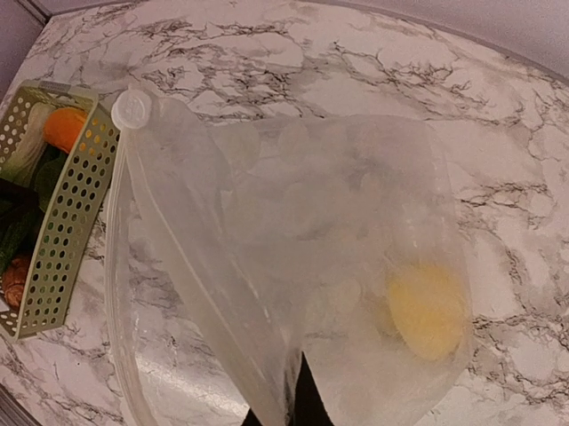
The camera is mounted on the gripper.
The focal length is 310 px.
Guess how far point <80, 88> is from the lens.
Options: 8.1cm | 27.5cm | 4.4cm | 14.9cm
27.5cm
what is distance of point <367, 71> to the camera
Options: 69.7cm | 46.8cm | 103.7cm | 31.4cm
31.4cm
By how much does the camera's distance to point <224, 114> exceed its distance to point <352, 370>?
Options: 3.7cm | 7.4cm
7.4cm
